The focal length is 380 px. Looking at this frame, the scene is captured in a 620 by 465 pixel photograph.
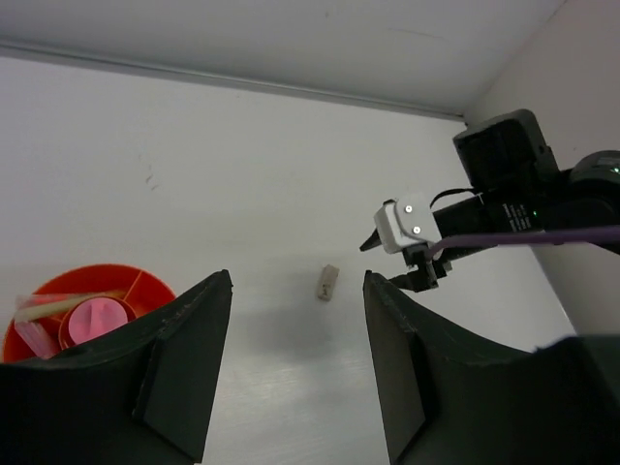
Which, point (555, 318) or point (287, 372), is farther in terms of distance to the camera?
point (555, 318)

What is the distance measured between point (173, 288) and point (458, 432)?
46.8 centimetres

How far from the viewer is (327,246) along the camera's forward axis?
599 millimetres

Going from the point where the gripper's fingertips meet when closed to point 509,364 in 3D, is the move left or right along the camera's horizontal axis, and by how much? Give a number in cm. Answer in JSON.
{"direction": "right", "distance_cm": 2.9}

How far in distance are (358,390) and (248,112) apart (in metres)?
0.499

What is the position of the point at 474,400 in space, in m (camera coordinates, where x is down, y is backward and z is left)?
(0.023, -0.053, -0.022)

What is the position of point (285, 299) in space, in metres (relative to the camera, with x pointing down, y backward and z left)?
(0.092, -0.528, 0.039)

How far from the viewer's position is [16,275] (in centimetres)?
42.6

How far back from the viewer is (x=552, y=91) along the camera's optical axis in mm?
845

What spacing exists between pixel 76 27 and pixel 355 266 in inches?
23.66

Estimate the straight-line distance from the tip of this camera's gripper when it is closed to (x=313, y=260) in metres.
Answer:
0.428

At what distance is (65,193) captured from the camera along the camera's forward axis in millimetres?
492

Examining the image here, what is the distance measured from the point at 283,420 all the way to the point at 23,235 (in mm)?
381

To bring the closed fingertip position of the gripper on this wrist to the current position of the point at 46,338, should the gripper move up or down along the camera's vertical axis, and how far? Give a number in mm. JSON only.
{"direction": "down", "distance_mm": 75}

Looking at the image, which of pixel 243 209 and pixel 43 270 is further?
pixel 243 209

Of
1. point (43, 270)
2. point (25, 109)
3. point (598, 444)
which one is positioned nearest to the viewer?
point (598, 444)

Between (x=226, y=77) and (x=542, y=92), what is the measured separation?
2.335 feet

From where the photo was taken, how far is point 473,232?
1.190ft

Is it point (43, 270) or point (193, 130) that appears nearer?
point (43, 270)

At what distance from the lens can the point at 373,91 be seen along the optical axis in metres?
0.909

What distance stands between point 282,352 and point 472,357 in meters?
0.452

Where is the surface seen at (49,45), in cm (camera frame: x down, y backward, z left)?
(-31.2, -62.4, 43.7)

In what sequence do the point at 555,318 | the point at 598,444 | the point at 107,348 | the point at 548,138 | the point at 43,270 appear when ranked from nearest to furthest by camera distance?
the point at 598,444 < the point at 107,348 < the point at 43,270 < the point at 555,318 < the point at 548,138

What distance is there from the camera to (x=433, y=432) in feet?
0.223

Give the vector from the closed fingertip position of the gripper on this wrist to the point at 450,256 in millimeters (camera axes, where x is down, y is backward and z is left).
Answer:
(4, -223, -142)

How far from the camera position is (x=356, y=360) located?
520 millimetres

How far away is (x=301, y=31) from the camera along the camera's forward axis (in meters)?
0.729
